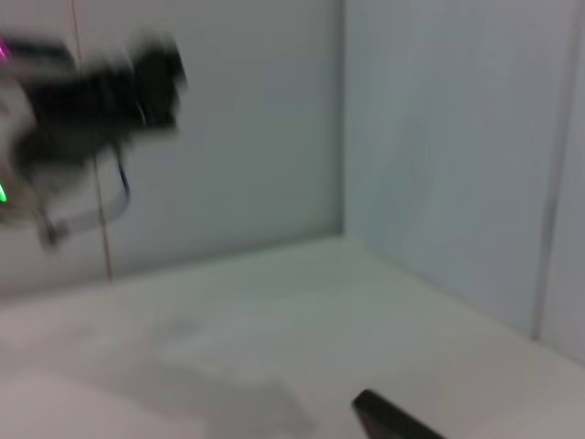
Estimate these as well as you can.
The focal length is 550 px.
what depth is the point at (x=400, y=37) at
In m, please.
0.679 m.
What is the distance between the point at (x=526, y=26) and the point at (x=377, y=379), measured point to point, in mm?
Looks like 363 mm.
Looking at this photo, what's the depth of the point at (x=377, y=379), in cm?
Looks like 51.4 cm.
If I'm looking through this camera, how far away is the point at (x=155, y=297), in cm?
The camera is 66.8 cm from the point at (x=155, y=297).
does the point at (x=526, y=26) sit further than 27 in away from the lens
no
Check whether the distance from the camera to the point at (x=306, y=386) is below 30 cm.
no
